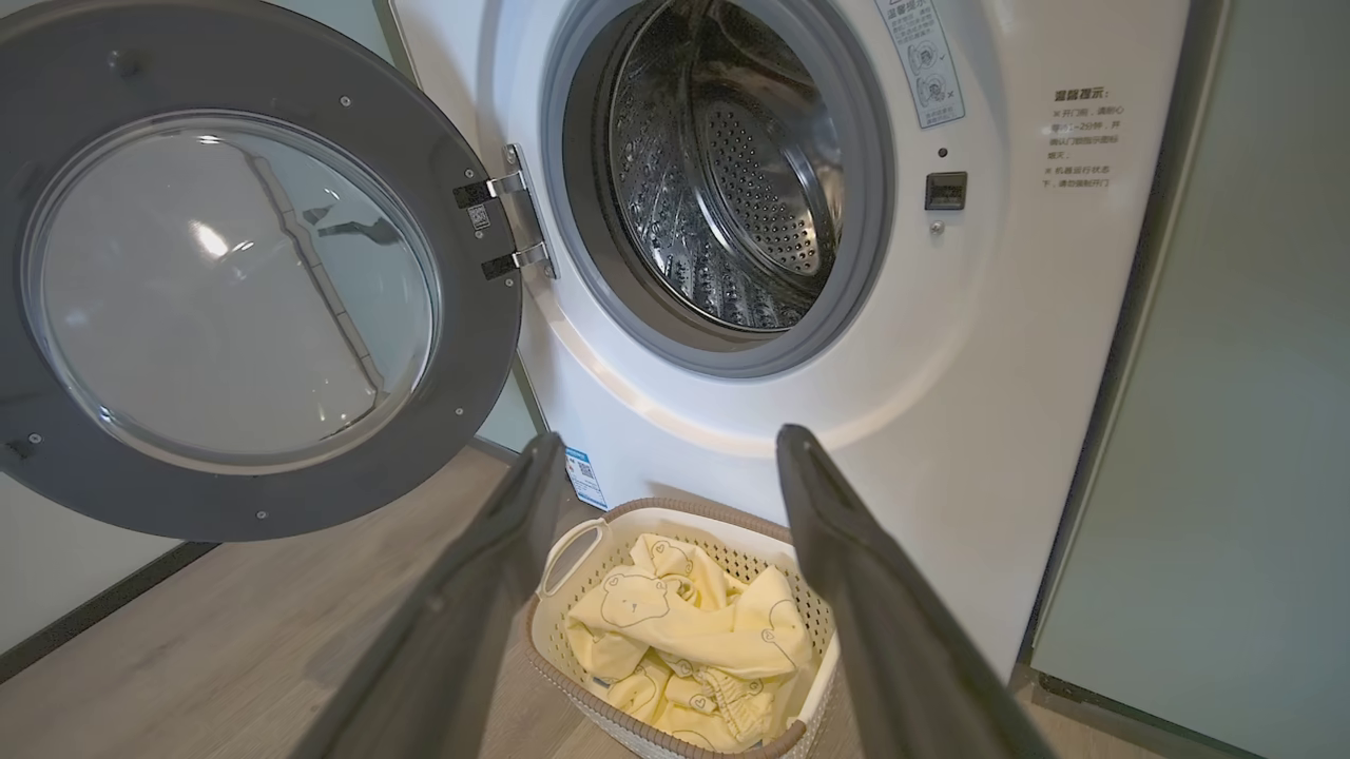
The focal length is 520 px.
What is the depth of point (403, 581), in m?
0.848
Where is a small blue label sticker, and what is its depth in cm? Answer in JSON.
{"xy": [587, 481], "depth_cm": 81.1}
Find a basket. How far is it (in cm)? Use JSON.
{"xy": [743, 541], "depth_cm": 59.5}
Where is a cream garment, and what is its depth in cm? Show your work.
Location: (691, 641)
Edges: (591, 590), (797, 685)
Apparent size = sqrt((797 - 591)^2 + (685 - 590)^2) = 227 px
Physical size ≈ 23.4 cm
Distance from the camera = focal length * physical size / apparent size = 520 * 23.4 / 227 = 53.6 cm
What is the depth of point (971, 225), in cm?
31.4
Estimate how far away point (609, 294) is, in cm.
56.7
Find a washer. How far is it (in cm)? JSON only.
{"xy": [780, 207], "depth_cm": 76.3}
